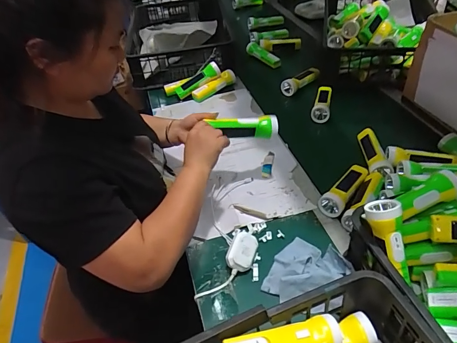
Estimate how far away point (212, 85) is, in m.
1.188
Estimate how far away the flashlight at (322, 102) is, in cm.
108.4
